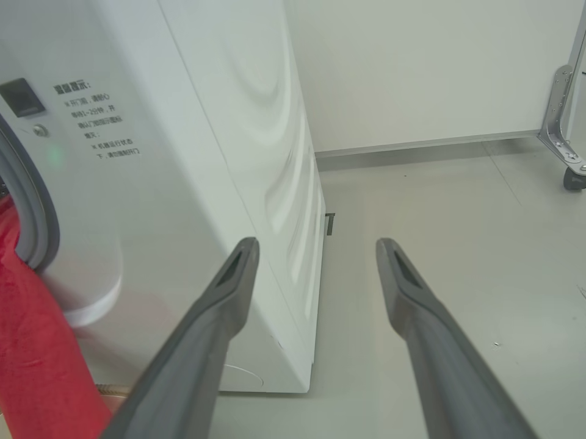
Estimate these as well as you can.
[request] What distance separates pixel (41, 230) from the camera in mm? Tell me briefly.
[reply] 268 mm, roughly.
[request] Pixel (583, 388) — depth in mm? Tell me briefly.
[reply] I'd estimate 364 mm.
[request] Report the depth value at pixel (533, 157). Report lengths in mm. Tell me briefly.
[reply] Around 781 mm.
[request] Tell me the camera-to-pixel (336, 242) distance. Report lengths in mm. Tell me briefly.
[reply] Depth: 712 mm.
